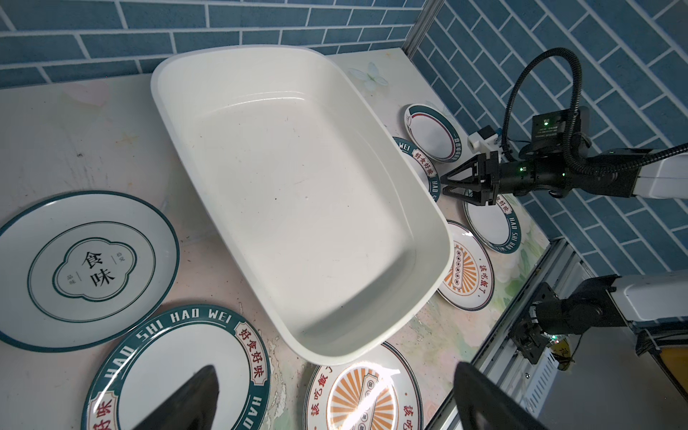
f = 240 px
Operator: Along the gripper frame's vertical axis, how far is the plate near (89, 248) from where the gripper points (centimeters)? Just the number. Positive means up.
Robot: -5.9
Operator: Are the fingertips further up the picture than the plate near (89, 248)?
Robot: no
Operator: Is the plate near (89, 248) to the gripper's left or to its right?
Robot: left
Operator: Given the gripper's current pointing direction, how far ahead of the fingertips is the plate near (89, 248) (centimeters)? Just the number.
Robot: 20.2
